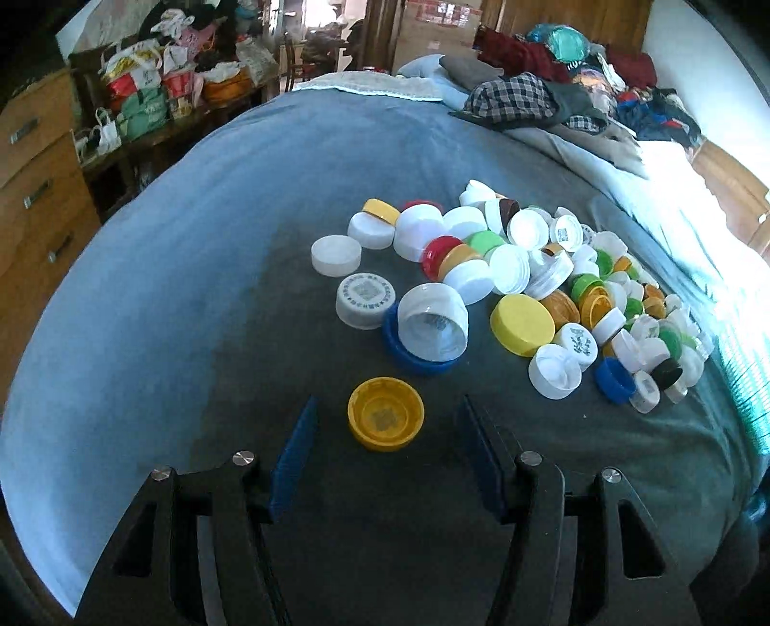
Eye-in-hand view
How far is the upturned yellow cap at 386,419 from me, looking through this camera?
Roughly 115 mm from the viewpoint.
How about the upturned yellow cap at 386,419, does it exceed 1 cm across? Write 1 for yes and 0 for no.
1
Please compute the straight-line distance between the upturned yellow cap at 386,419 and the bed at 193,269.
About 147 mm.
